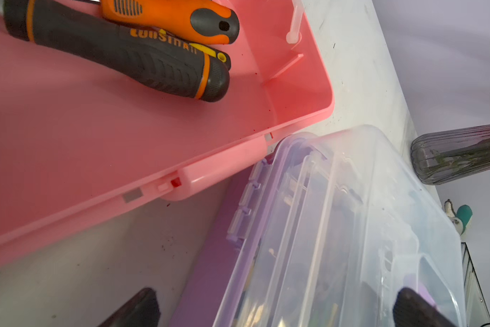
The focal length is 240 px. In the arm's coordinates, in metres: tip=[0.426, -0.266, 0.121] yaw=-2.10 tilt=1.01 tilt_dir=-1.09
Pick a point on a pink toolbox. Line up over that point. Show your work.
Pink toolbox: at (68, 144)
Spot straight below the gripper: (193, 281)
Gap right in the picture: about -0.081 m
Gap up in the picture: about 0.073 m
Picture right, in the arm's axes = (cos(yaw), sin(yaw)) = (cos(-2.10), sin(-2.10)) = (-0.505, -0.863)
Picture up, in the arm's axes = (-sin(yaw), cos(yaw)) = (0.863, -0.505)
Move = gap right * picture right + gap up * picture up = -0.081 * (-0.505, -0.863) + 0.073 * (0.863, -0.505) = (0.104, 0.033) m
Target = tip + move = (0.426, -0.266) + (0.104, 0.033) = (0.530, -0.233) m
Distance to move = sqrt(0.104^2 + 0.033^2) = 0.109 m
Lined up before moving (within 0.02 m)? 0.109 >= 0.02, so no
